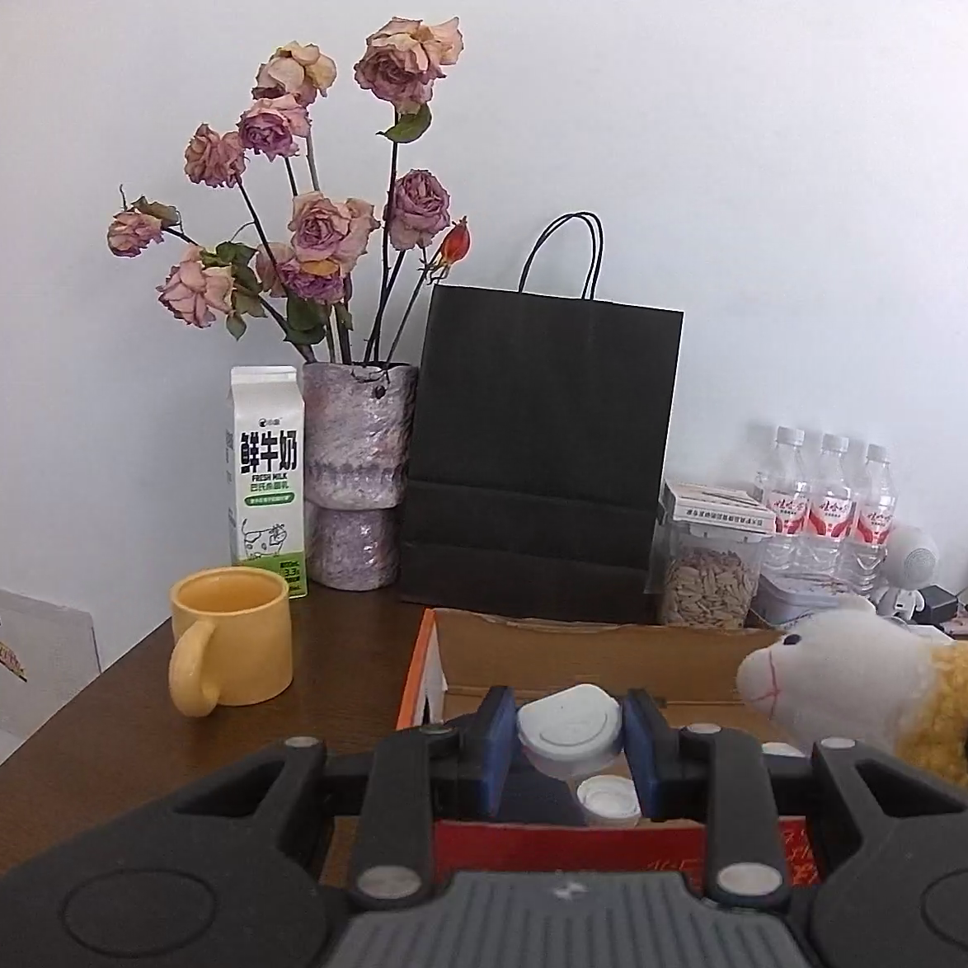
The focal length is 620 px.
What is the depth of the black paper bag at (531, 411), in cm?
61.0
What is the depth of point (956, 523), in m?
0.747
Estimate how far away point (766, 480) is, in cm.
70.3
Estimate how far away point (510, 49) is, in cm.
56.5
